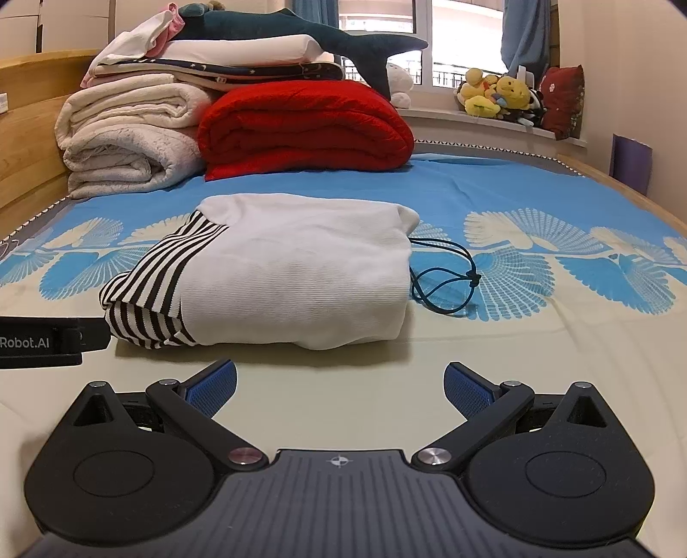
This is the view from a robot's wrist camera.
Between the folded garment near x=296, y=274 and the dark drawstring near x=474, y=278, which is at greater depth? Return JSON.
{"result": "dark drawstring"}
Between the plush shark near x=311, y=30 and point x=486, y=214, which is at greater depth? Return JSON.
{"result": "plush shark near x=311, y=30"}
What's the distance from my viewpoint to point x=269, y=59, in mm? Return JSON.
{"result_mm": 712}
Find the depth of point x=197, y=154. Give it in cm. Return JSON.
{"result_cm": 79.9}
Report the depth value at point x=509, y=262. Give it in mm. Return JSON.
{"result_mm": 407}
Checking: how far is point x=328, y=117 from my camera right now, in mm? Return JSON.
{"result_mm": 705}
